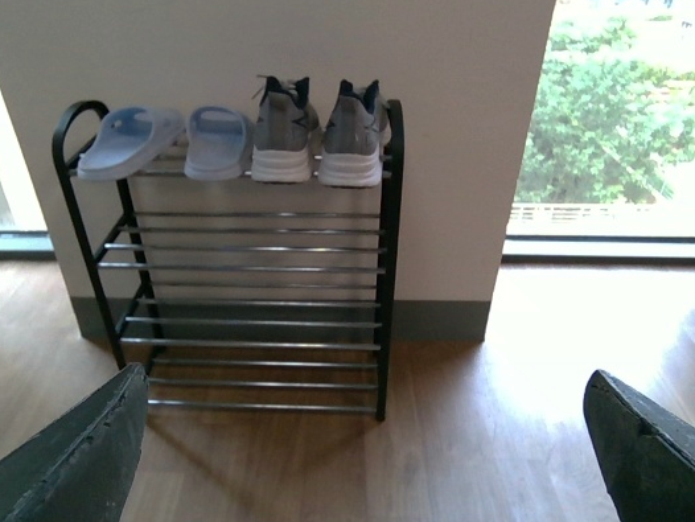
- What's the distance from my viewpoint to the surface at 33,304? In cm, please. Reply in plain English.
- That's 134.0 cm.
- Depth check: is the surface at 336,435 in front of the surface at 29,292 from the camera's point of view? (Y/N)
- Y
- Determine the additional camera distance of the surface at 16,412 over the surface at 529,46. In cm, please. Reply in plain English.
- Depth difference is 21.4 cm.
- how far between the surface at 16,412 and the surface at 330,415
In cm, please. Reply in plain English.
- Close to 63.6 cm.
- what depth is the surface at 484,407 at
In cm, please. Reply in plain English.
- It's about 106.3 cm away.
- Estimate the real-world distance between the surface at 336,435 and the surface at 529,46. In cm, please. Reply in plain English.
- Around 74.2 cm.
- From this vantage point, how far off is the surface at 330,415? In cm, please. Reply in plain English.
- Somewhere near 103.1 cm.
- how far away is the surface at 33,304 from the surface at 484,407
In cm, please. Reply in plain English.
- 114.8 cm or so.
